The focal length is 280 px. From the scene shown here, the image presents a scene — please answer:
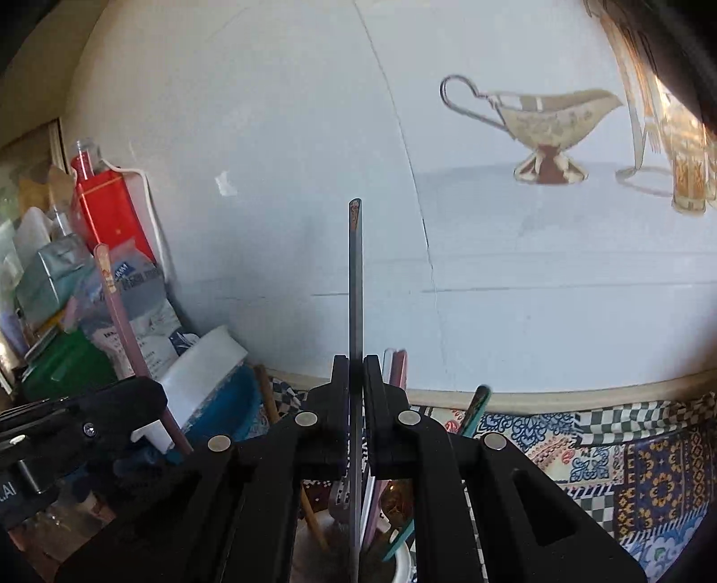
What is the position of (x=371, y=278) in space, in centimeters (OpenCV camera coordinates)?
(1.8, -1.6, 23.7)

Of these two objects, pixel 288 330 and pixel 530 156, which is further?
pixel 288 330

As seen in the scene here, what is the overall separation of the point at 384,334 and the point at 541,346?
0.498 feet

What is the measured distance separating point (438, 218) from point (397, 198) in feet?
0.106

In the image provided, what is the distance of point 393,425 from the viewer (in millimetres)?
76

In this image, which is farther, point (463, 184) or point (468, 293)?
point (468, 293)

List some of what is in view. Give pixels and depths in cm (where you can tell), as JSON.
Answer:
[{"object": "maroon handle", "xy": [117, 305]}, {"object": "patterned cloth", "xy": [649, 475]}, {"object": "thin grey metal utensil", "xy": [356, 278], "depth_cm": 14.1}]

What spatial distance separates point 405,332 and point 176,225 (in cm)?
31.4

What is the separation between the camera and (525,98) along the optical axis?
11.2 cm

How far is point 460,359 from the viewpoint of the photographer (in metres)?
0.247

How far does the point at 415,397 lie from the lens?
0.288 m

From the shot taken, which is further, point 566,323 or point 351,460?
point 566,323

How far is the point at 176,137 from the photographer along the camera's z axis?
0.747ft

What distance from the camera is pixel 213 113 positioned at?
0.648ft

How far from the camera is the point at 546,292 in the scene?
6.95 inches

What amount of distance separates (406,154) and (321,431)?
0.171m

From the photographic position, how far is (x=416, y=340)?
25.6 cm

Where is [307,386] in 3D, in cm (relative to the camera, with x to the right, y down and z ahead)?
(-5.9, 12.2, 35.8)
